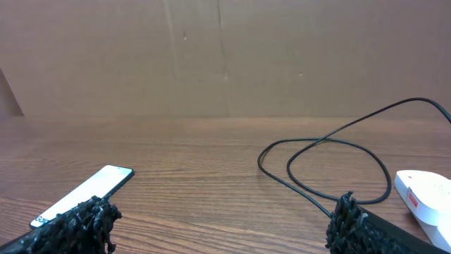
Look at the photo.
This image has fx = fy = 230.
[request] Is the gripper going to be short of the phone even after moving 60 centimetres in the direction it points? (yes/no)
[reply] no
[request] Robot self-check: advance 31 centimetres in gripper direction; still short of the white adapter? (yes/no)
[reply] no
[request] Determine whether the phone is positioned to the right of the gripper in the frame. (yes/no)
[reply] no
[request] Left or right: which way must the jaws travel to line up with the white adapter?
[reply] right
